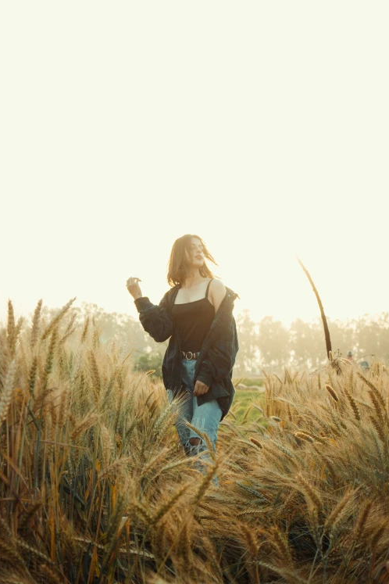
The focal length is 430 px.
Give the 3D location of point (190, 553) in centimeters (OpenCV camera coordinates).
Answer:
(-1, 71, 116)

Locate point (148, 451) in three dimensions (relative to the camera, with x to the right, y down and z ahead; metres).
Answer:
(-0.20, 0.68, 1.81)

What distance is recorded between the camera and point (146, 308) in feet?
12.0

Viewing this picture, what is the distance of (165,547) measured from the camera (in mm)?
1248

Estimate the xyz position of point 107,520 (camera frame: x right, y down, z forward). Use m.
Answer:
(-0.31, 0.81, 1.52)

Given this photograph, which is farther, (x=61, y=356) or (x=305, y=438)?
(x=305, y=438)

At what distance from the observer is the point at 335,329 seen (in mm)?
72783

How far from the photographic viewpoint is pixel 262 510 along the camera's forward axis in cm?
174

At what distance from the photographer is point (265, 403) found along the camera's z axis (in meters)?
4.90

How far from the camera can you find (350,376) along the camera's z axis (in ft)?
9.49

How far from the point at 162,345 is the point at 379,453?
43.2m

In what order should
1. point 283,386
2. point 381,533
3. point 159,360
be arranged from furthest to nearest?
point 159,360, point 283,386, point 381,533

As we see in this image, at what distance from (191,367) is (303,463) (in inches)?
59.8

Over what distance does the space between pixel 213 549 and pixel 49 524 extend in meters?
0.57

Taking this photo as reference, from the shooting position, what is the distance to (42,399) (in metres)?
1.34

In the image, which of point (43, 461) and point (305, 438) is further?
point (305, 438)

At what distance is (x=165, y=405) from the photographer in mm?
2800

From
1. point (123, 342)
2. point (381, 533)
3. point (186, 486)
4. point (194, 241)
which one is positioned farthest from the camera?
point (194, 241)

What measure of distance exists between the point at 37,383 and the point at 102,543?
0.59 meters

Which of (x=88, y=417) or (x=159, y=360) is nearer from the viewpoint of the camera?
(x=88, y=417)

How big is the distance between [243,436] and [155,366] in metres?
8.73

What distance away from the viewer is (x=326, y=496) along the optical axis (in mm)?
1724

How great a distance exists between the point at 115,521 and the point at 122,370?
36.6 inches
